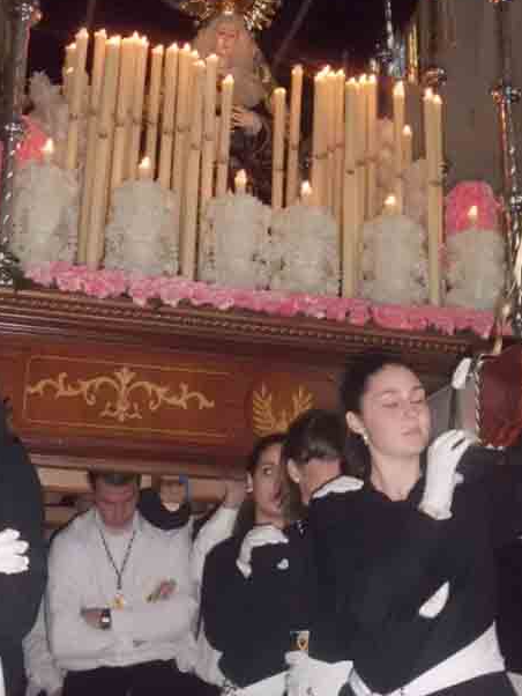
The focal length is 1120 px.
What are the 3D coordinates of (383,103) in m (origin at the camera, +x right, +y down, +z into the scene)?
(0.69, -1.38, 6.20)

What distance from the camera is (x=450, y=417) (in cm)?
417

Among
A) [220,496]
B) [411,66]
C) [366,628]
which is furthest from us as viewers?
[411,66]

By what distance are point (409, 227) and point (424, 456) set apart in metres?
0.95

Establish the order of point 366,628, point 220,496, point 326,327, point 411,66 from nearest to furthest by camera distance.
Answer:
point 366,628, point 326,327, point 220,496, point 411,66

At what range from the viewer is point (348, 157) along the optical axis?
3982mm

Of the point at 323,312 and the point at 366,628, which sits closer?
the point at 366,628

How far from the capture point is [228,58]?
5359 mm

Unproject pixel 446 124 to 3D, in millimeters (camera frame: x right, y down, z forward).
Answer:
(1531, -1847, 9082)

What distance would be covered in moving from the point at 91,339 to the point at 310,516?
857 mm

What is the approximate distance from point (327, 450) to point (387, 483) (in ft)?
1.08

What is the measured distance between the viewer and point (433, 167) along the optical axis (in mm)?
3957

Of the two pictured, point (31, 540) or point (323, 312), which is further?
point (323, 312)

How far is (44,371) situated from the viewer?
333 cm

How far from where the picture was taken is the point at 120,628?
4675mm

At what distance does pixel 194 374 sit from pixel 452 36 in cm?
275

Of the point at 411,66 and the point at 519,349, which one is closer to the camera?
the point at 519,349

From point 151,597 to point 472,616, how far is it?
226 cm

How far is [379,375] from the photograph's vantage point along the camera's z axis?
3.08 metres

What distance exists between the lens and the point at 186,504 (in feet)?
16.4

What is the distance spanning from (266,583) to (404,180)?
62.6 inches

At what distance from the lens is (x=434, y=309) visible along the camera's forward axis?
3583 mm

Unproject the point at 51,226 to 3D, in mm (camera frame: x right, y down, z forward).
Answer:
(-619, -363, 3346)
